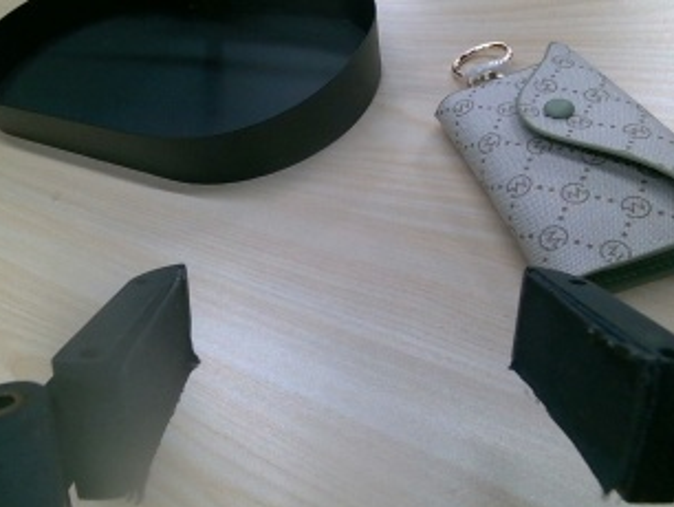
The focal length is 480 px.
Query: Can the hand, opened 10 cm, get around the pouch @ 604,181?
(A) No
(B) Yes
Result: B
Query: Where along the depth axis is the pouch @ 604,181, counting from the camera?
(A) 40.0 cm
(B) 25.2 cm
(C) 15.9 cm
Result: C
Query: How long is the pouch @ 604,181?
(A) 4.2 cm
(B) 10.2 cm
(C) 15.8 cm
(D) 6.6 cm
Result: B
